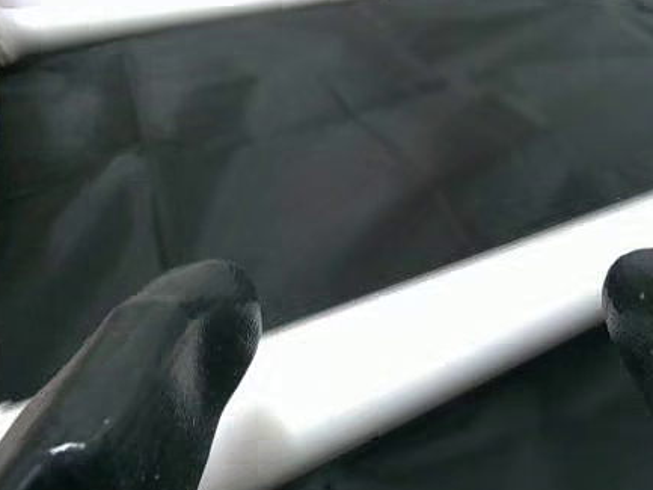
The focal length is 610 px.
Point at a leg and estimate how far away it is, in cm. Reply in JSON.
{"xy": [499, 314], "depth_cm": 17.7}
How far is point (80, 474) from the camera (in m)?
0.057
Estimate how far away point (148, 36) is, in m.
0.539
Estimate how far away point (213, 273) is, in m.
0.089
